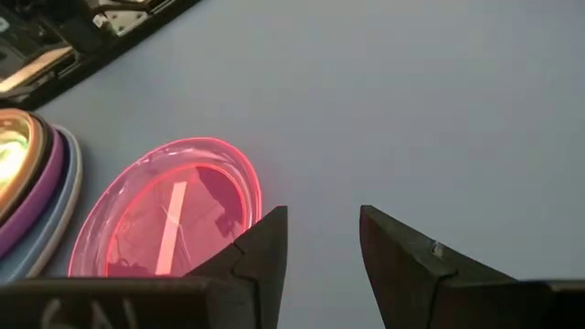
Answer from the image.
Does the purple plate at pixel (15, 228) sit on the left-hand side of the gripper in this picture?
yep

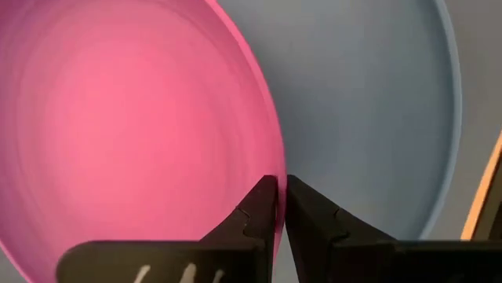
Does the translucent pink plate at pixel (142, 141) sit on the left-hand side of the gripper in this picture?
yep

